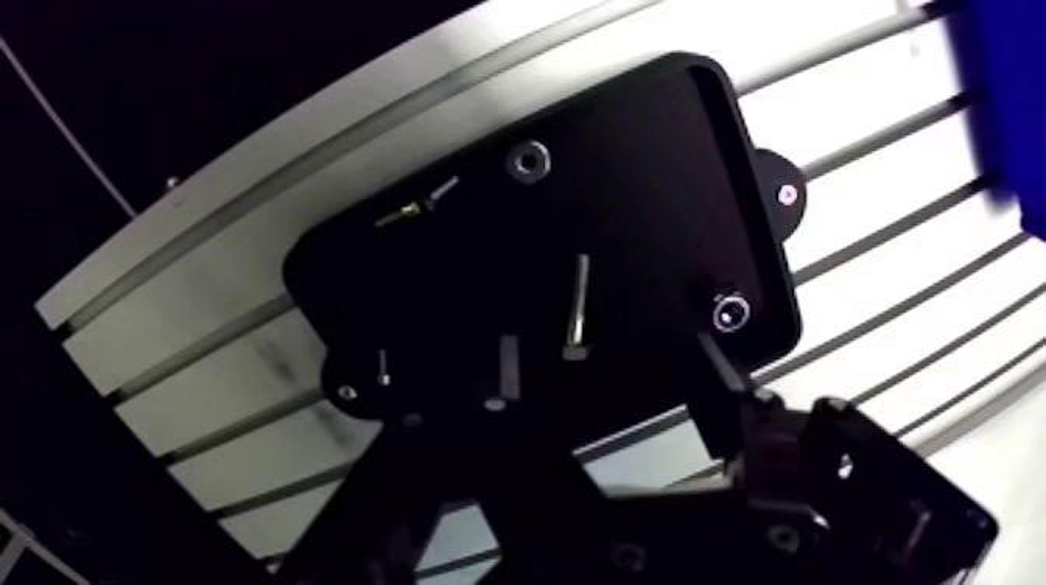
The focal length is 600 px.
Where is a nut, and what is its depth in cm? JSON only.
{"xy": [530, 161], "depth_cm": 23.5}
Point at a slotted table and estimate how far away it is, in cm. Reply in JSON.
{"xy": [203, 343], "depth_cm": 28.6}
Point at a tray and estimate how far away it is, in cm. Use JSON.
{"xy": [654, 170], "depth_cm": 23.7}
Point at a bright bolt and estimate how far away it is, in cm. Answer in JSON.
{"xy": [576, 304], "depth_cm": 25.4}
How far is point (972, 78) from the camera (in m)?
0.218
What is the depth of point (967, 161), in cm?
23.7
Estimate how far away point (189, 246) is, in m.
0.259
